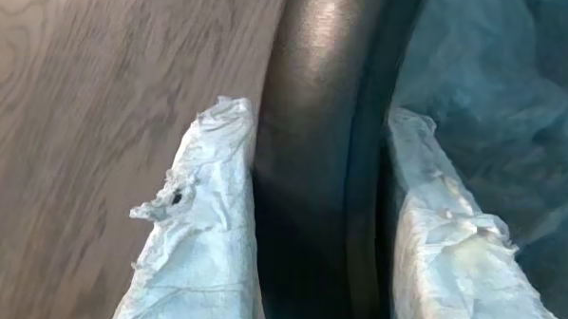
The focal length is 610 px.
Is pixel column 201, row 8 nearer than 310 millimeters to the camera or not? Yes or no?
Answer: no
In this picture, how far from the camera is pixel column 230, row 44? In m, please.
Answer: 0.452
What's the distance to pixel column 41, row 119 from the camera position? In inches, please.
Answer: 19.3
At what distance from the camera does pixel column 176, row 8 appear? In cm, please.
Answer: 45.9
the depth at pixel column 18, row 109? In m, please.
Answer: 0.495
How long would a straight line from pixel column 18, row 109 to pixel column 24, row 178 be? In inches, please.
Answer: 2.3
